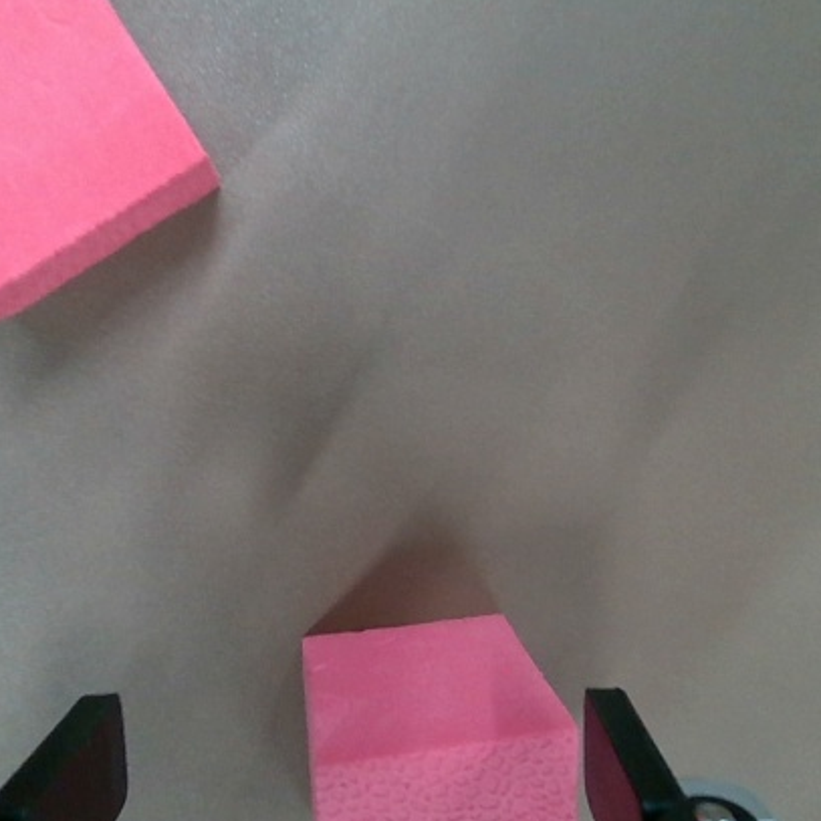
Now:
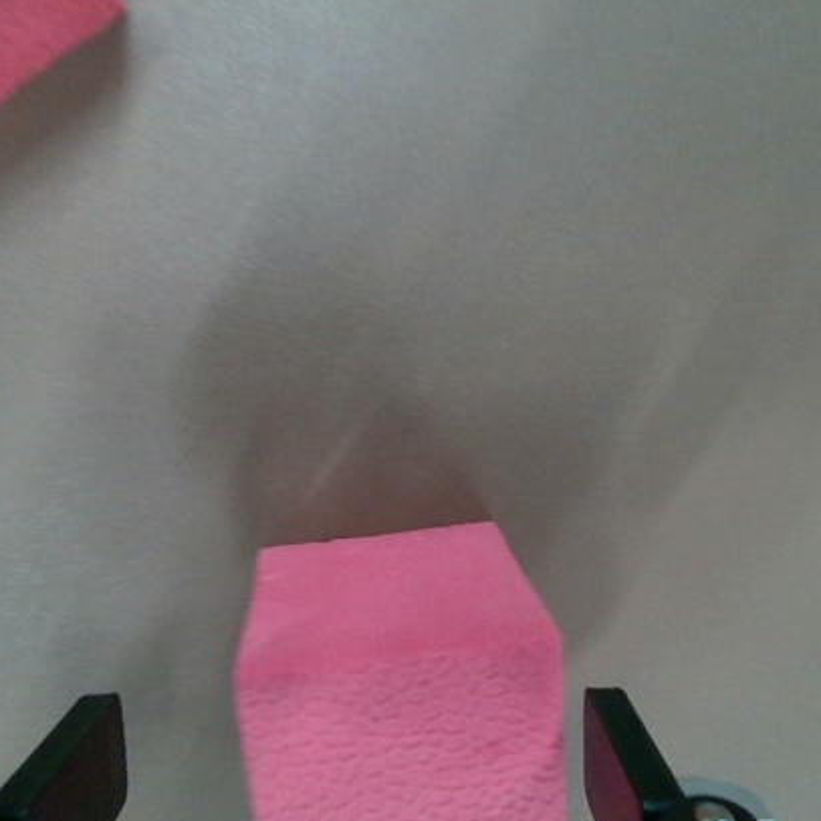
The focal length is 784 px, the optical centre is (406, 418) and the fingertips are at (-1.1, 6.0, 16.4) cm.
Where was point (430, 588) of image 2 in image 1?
[462, 680]
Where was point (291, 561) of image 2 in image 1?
[334, 651]
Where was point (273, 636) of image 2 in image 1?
[337, 727]
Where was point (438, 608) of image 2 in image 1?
[472, 700]
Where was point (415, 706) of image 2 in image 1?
[460, 786]
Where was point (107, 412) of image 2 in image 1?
[179, 519]
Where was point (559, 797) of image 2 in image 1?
out of view
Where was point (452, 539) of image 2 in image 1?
[471, 631]
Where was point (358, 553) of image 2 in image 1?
[391, 644]
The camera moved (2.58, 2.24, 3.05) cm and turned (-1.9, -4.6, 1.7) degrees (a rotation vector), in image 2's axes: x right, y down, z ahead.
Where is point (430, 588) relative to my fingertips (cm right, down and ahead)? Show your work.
Same point in image 1: (462, 680)
Lens distortion: small
With the camera's turn undone = (462, 680) rotated by (1.9, 4.6, -1.7) degrees = (532, 651)
Parallax in x = 532 − 430 = 102 px
Pixels from centre = 532 − 406 = 126 px
Depth = (focal length × move right − pixels from centre × move ahead) ÷ parallax = (784 × 2.58 − 126 × 3.05) ÷ 102 = (2022.72 − 384.3) ÷ 102 = 1638.42 ÷ 102 = 16.1 cm
Right of the camera = (x − centre x) × depth ÷ focal length = (430 − 406) × 16.1 ÷ 784 = 0.5 cm
Down from the camera = (y − centre y) × depth ÷ focal length = (588 − 418) × 16.1 ÷ 784 = 3.5 cm
From the fingertips = (right, down, depth) − fingertips = (0.5, 3.5, 16.1) − (-1.1, 6.0, 16.4) = (1.6, -2.5, -0.3) cm
Between the fingers? no
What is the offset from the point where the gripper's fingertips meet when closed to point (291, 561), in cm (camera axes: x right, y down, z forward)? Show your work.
Same point in image 1: (334, 651)
Lens distortion: small
With the camera's turn undone = (334, 651) rotated by (1.9, 4.6, -1.7) degrees = (404, 623)
Parallax in x = 404 − 291 = 113 px
Pixels from centre = 404 − 406 = -2 px
Depth = (focal length × move right − pixels from centre × move ahead) ÷ parallax = (784 × 2.58 − (-2) × 3.05) ÷ 113 = (2022.72 − (-6.1)) ÷ 113 = 2028.82 ÷ 113 = 18.0 cm
Right of the camera = (x − centre x) × depth ÷ focal length = (291 − 406) × 18.0 ÷ 784 = -2.6 cm
Down from the camera = (y − centre y) × depth ÷ focal length = (561 − 418) × 18.0 ÷ 784 = 3.3 cm
From the fingertips = (right, down, depth) − fingertips = (-2.6, 3.3, 18.0) − (-1.1, 6.0, 16.4) = (-1.5, -2.7, 1.6) cm
Between the fingers? no
